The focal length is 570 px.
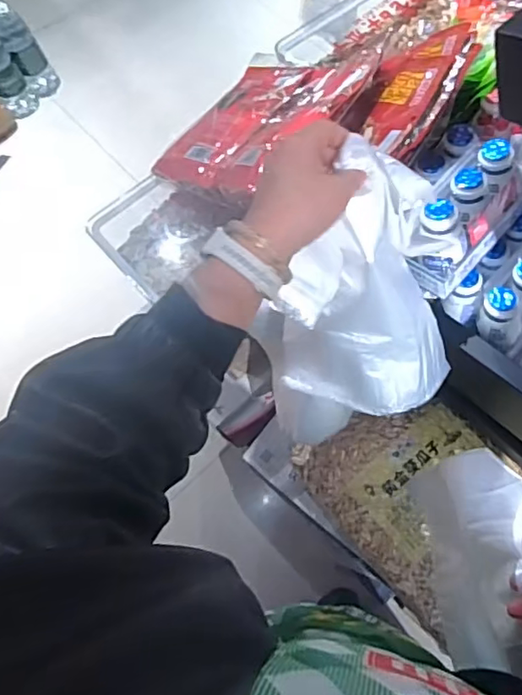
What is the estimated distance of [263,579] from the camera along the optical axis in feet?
4.676

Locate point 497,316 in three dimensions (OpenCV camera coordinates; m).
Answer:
(0.281, -0.041, 0.629)

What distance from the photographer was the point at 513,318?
0.638 metres

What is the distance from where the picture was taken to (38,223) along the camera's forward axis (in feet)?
5.910

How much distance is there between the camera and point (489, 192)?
60.2cm

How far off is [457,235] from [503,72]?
298 millimetres

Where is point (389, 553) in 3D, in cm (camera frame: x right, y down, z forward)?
(18.7, 27.4, 79.7)

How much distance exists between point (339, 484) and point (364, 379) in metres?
0.340

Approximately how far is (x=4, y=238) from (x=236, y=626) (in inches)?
66.67

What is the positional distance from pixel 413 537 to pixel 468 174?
49.9 centimetres

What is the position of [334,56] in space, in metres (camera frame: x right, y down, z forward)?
(0.126, -0.485, 0.886)

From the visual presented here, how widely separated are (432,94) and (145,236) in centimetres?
49.9

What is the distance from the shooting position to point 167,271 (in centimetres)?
94.5

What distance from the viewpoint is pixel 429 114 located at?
0.597 m

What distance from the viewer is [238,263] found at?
0.403 m

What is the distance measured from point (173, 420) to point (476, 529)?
32.7 cm

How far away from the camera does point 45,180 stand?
1.812 m

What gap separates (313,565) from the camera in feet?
4.499
